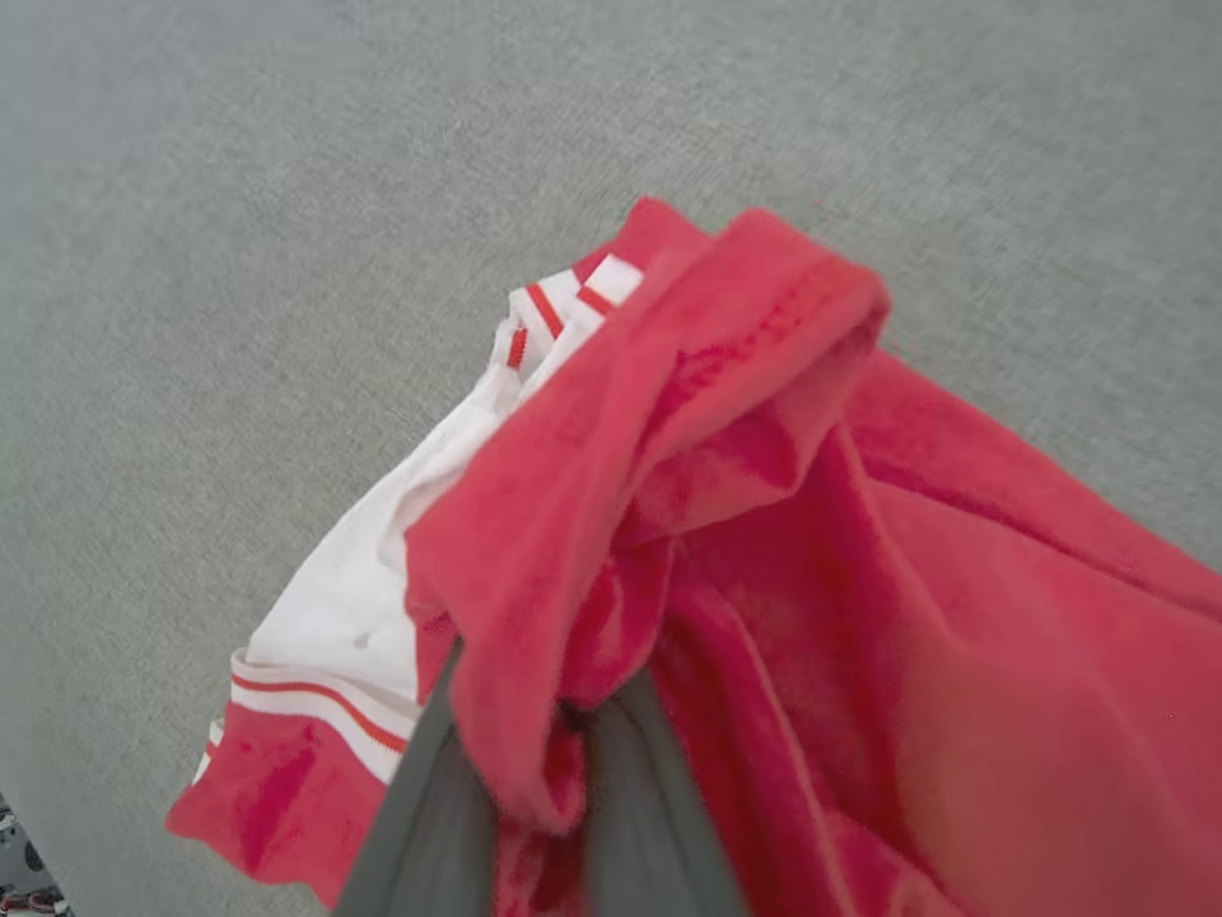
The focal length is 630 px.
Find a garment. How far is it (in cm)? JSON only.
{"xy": [309, 734], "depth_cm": 15.1}
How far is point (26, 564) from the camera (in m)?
0.228
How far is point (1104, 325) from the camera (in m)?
0.142
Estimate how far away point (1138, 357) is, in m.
0.139
